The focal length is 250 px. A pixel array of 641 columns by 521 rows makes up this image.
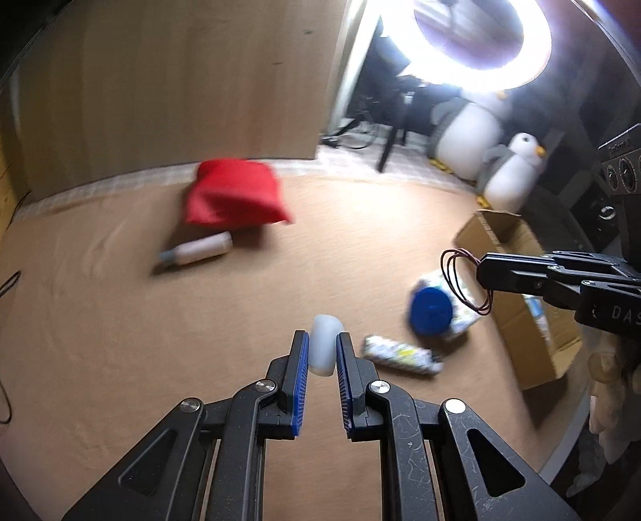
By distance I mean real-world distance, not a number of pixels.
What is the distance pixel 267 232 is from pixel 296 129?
182mm

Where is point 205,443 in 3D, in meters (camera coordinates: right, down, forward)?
(-0.037, 0.053, 0.057)

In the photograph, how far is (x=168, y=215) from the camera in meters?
0.241

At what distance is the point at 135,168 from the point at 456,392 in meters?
0.511

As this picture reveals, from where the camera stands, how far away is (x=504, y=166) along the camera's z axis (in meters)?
0.365

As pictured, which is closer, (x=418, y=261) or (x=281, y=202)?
(x=281, y=202)

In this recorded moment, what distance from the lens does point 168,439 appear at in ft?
0.160

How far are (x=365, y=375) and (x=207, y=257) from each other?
0.620 feet

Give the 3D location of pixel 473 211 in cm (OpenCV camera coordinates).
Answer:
(30.3, -12.2, 41.3)

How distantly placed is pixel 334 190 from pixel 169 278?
0.238 meters

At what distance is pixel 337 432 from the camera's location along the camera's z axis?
0.167m

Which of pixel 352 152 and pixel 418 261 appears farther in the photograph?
pixel 352 152

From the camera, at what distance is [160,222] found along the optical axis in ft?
0.765

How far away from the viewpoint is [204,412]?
0.205 ft

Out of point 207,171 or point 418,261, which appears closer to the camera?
point 207,171

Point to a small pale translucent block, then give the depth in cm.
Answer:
(324, 344), 11.8 cm

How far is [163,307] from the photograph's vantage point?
187 millimetres

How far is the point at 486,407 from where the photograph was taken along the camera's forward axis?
0.200 m
